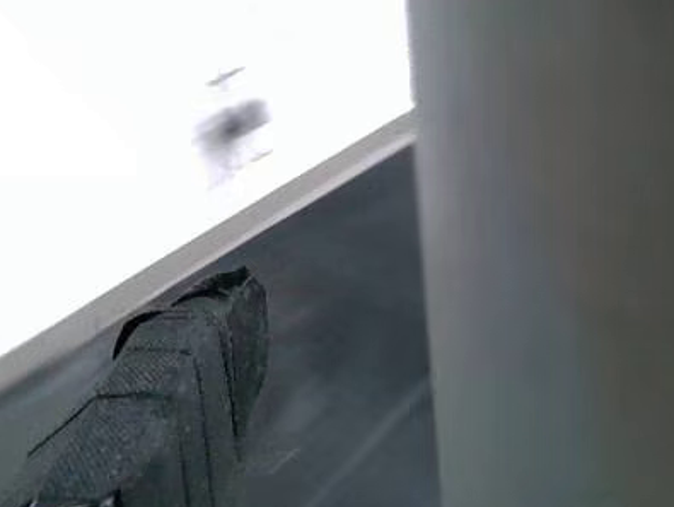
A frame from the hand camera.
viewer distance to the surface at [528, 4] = 0.042 m.
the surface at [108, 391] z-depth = 0.075 m.
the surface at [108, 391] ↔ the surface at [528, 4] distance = 0.057 m.
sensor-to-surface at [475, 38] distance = 0.047 m.
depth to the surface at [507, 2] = 0.044 m.
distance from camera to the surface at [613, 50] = 0.039 m.
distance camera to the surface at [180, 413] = 0.073 m.
